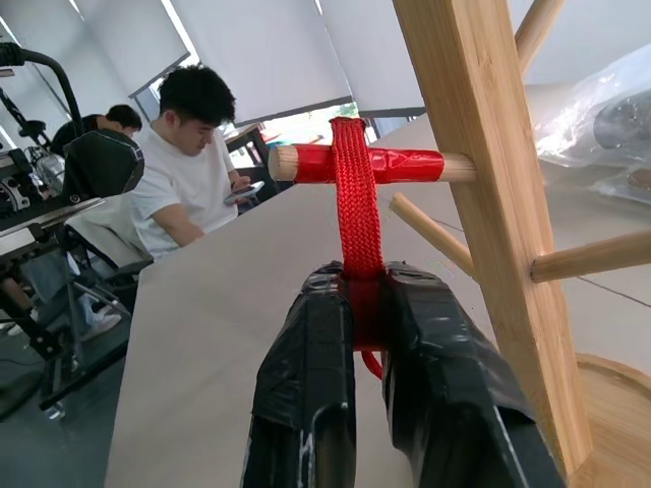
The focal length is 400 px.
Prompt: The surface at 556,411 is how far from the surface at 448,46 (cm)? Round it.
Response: 15 centimeters

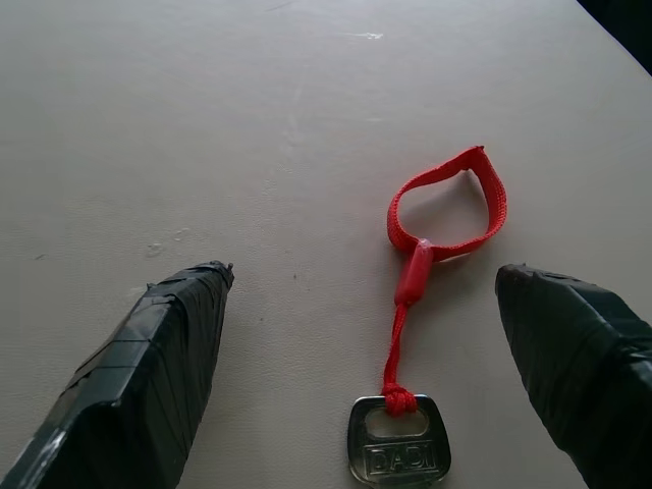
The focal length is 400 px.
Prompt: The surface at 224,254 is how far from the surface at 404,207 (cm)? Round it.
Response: 6 centimeters

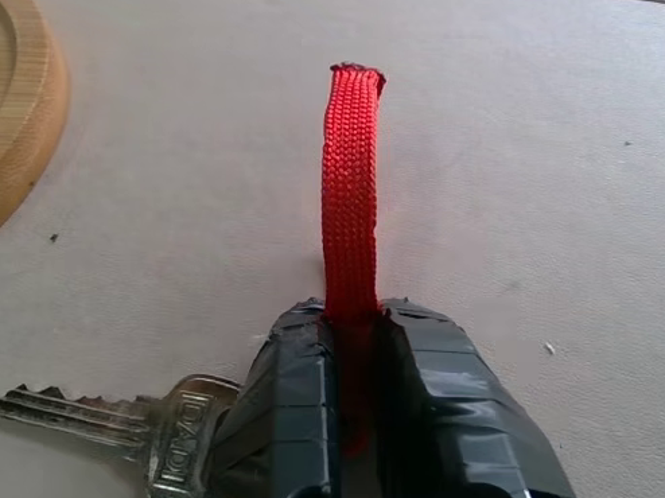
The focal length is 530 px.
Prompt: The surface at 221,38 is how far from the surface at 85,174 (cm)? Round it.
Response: 7 centimeters

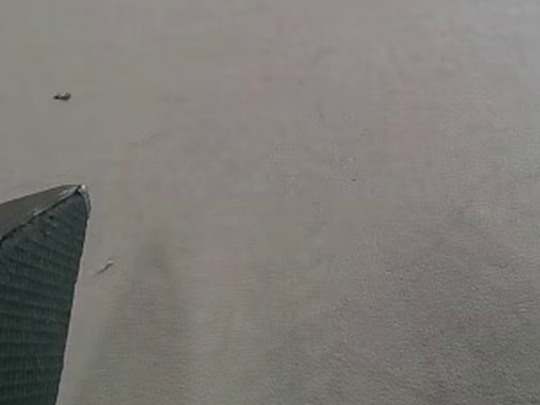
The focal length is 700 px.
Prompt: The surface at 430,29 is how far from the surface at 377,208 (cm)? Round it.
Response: 5 centimeters

